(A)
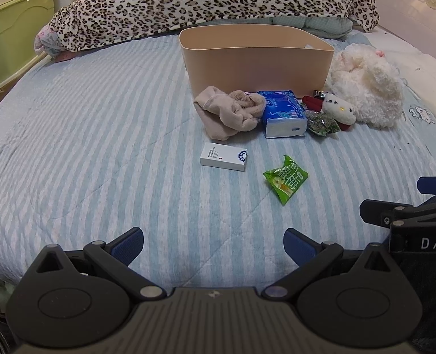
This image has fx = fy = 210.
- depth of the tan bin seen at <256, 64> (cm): 30.8
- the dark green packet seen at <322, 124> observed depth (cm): 30.0
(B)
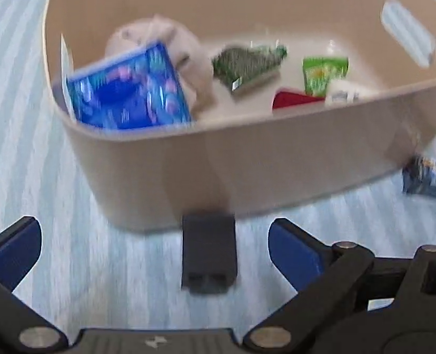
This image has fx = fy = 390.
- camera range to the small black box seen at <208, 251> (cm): 22.7
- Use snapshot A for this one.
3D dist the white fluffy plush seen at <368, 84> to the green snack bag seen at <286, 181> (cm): 27.3
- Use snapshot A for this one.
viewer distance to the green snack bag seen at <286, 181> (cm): 26.1
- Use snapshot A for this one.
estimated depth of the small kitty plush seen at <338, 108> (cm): 30.8
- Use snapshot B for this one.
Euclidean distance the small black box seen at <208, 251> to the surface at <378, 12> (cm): 27.6
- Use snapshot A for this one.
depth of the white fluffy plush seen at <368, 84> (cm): 30.2
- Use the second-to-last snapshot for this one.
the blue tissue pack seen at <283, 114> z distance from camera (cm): 29.6
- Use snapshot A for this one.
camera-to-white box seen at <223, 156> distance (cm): 27.6
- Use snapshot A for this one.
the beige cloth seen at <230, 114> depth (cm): 26.5
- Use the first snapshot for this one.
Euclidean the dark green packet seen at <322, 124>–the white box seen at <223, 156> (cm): 16.9
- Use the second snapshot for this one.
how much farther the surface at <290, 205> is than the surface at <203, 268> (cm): 5.8
